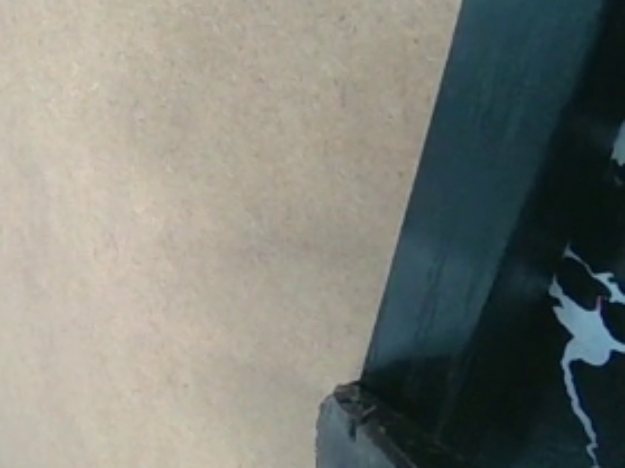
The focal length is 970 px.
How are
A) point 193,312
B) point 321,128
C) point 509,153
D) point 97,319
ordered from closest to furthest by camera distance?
point 509,153, point 321,128, point 193,312, point 97,319

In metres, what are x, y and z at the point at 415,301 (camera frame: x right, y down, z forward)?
(0.014, 0.010, 0.142)

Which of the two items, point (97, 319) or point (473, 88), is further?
point (97, 319)

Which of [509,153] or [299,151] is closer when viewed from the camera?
[509,153]

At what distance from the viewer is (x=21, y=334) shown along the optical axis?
0.286m

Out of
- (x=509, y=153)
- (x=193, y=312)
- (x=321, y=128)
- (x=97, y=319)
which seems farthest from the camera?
(x=97, y=319)

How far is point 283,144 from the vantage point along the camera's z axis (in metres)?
0.154

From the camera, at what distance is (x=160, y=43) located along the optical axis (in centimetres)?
16.9

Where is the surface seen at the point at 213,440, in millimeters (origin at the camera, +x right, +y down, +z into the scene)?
(-22, 46, 214)

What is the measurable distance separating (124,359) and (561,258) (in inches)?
5.21

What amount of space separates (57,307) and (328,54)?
14.3cm

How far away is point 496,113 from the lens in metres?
0.120

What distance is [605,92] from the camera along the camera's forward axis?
0.370 ft

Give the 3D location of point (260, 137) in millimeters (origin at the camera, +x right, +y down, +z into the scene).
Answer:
(-9, -15, 158)

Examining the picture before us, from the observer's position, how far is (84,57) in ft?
0.623

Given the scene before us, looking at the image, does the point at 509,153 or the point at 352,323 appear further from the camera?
the point at 352,323

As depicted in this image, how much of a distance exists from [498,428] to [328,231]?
0.039 meters

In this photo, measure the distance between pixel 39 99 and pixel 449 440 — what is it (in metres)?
0.120

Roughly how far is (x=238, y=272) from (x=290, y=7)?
0.055 metres

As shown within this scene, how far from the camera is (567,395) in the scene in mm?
140

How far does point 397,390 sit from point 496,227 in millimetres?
39

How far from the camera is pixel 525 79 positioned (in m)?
0.115

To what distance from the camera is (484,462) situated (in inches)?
6.12
